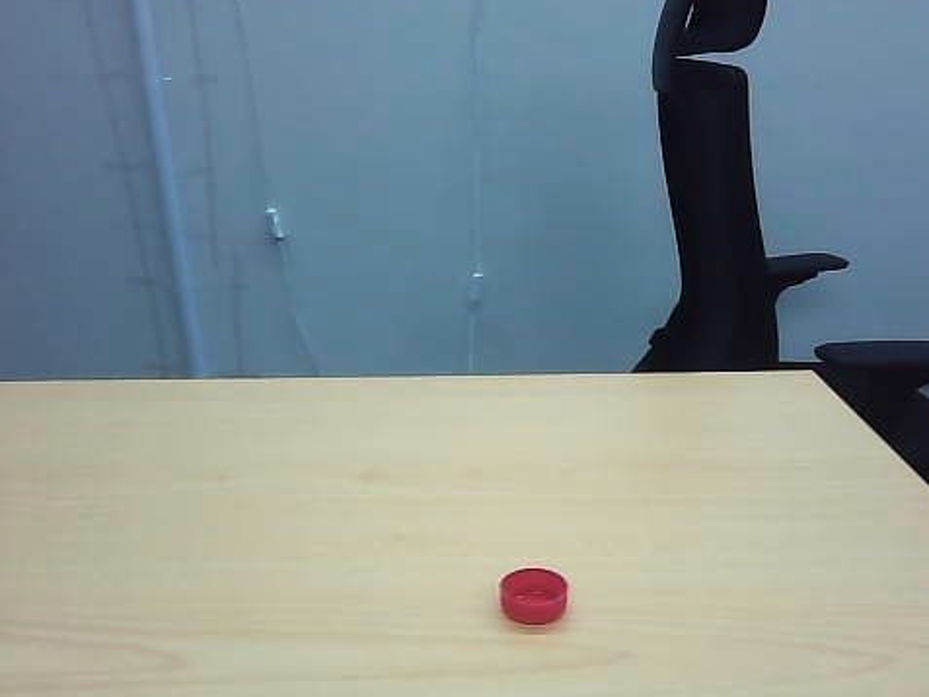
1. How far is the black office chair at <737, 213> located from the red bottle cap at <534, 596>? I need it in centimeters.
95.3
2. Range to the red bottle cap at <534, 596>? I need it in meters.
0.423
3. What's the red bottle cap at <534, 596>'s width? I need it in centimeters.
3.3
